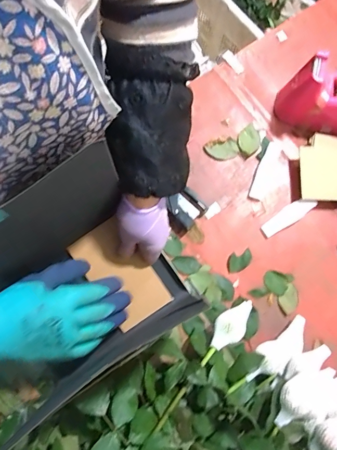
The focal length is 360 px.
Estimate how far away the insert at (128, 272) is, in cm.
48.0
